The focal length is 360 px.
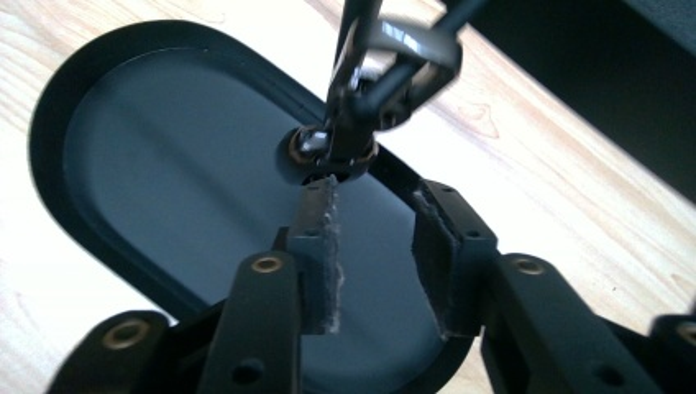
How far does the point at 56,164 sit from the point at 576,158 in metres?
0.370

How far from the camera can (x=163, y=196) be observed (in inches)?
9.17

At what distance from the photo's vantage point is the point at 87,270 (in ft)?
0.730

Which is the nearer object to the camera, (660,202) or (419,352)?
(419,352)

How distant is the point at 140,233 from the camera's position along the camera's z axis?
0.228 metres

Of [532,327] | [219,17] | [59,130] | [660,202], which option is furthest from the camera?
[660,202]

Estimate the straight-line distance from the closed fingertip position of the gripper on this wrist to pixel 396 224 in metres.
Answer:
0.140

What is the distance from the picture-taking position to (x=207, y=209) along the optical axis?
23.5cm

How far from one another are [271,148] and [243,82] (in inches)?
2.01

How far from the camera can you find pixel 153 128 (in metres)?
0.238

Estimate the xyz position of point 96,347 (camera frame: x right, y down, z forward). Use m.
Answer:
(-0.038, 0.023, 0.053)

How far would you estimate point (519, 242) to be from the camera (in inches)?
10.33

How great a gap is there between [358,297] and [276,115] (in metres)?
0.137

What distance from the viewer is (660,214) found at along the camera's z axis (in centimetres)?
28.2

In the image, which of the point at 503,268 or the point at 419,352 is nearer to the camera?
the point at 503,268

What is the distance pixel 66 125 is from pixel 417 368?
0.279 m

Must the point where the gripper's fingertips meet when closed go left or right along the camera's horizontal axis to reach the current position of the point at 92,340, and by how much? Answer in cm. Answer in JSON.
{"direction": "left", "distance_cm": 4.8}

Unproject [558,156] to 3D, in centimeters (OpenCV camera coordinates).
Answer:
(16.6, -3.1, 27.8)

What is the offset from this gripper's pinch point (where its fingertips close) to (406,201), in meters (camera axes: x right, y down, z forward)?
(0.033, -0.003, 0.140)

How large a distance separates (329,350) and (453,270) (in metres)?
0.180

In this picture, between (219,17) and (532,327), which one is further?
(219,17)

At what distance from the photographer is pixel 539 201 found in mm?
270

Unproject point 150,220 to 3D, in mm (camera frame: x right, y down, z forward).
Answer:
(-127, 16, 230)

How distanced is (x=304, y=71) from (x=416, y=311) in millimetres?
187

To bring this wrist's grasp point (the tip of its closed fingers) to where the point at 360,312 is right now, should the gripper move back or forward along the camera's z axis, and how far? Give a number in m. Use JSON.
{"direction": "forward", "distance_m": 0.124}

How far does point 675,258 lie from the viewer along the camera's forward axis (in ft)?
0.911

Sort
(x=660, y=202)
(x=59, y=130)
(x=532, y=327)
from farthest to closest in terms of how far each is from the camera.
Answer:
(x=660, y=202) → (x=59, y=130) → (x=532, y=327)
